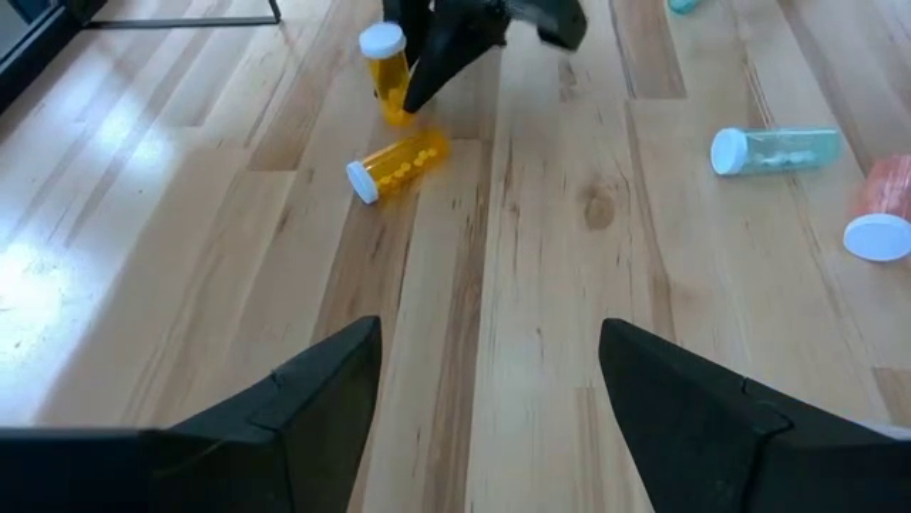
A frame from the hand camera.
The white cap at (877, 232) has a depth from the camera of 23 cm.
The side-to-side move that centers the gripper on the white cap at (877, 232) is 20 cm right.
